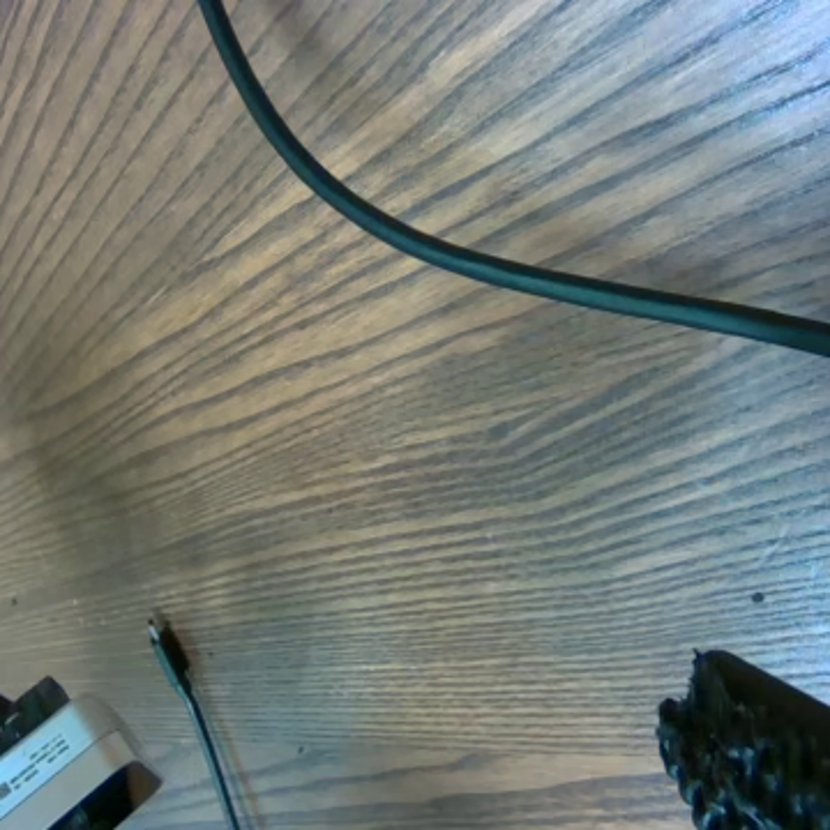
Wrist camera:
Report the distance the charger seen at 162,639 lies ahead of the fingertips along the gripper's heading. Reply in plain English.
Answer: 0.167 metres along the approach axis.
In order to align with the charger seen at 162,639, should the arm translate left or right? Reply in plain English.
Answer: Confirmed: left.
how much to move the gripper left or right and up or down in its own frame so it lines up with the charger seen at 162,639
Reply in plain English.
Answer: You'd move 0.068 metres to the left and 0.141 metres down.
